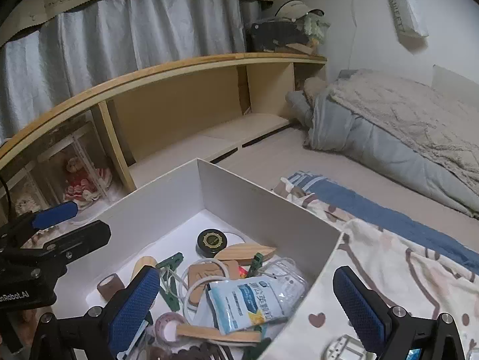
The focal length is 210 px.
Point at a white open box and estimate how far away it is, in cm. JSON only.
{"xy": [265, 192], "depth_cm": 27.4}
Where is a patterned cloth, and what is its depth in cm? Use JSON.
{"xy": [395, 265], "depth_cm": 27.6}
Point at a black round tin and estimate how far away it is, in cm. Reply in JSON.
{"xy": [212, 241], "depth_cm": 32.3}
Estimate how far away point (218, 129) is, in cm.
76.5
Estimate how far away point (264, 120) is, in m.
0.809
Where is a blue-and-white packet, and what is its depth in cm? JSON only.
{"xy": [248, 301], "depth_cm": 23.1}
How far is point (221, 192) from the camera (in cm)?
34.1
